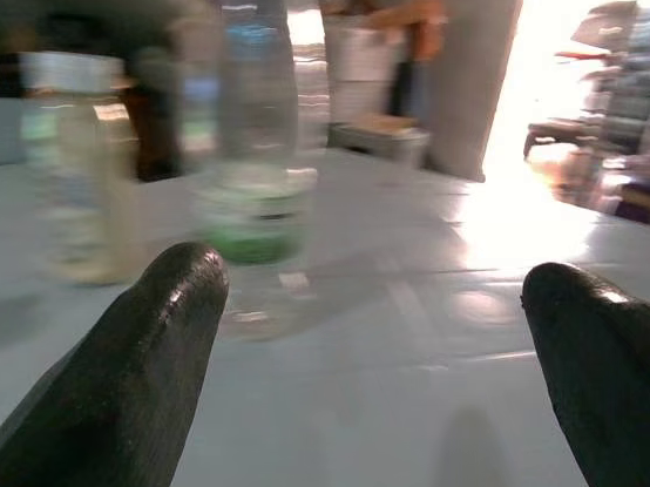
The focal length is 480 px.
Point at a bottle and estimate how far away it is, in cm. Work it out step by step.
Location: (81, 143)
Endpoints: (78, 54), (81, 281)
Apparent size = √((81 − 78)² + (281 − 54)²) = 227 px
Physical size ≈ 13.2 cm
Distance from the camera = focal length × physical size ÷ apparent size = 480 × 13.2 ÷ 227 = 27.9 cm
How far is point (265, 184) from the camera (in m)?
0.233
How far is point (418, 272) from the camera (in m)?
0.361
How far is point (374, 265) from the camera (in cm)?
36.2
